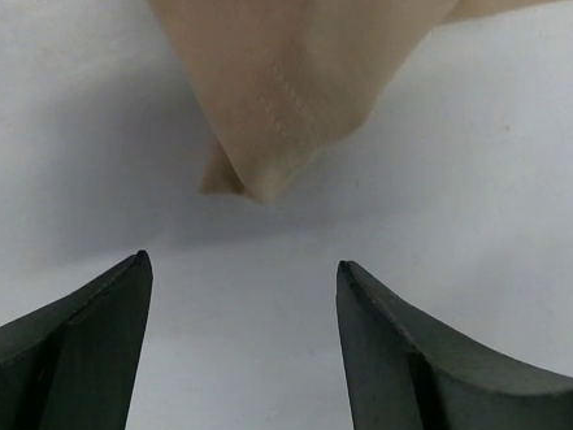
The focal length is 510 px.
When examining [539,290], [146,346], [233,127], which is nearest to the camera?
[233,127]

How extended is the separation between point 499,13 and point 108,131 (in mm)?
124

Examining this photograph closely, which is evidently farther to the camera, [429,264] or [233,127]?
[429,264]

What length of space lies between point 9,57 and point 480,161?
0.15 metres

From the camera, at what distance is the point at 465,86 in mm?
165

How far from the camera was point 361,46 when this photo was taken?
13.6 centimetres

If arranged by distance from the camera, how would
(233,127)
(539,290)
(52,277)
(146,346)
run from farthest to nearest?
(539,290) → (146,346) → (52,277) → (233,127)

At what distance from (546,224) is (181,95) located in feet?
0.47

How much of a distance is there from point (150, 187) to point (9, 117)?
1.77 inches

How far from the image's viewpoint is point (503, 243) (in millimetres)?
197

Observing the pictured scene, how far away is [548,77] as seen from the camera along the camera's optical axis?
0.556 ft

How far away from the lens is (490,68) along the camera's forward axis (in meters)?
0.16

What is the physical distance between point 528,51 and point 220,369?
157 mm

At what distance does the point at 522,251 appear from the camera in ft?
0.66

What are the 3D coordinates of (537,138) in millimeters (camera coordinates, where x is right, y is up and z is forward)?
(87, 27, 179)

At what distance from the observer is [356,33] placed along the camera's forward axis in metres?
0.14

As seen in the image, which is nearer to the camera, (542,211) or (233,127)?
(233,127)

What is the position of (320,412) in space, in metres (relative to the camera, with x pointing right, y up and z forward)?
(0.014, -0.085, 0.221)

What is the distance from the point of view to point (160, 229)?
16.7cm

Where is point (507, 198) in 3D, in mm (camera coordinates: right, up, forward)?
(80, 6, 188)

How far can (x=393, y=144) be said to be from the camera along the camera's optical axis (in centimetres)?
17.0

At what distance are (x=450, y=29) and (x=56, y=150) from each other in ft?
0.41
